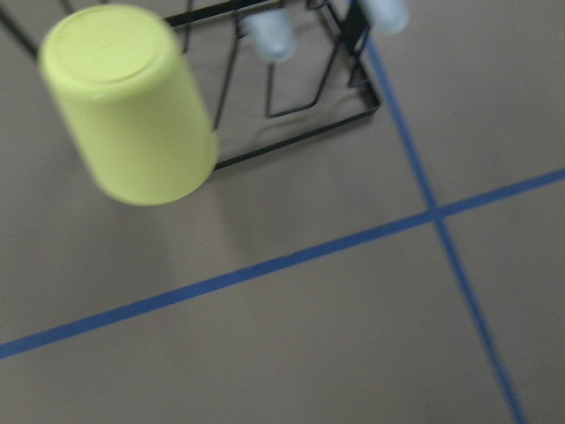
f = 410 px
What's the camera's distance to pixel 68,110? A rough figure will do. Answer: about 18 centimetres
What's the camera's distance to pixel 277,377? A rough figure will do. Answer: about 32 centimetres
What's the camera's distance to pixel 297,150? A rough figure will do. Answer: about 35 centimetres
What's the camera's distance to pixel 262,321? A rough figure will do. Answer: about 33 centimetres
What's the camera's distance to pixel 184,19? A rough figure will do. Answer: about 35 centimetres
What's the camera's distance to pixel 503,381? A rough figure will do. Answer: about 34 centimetres
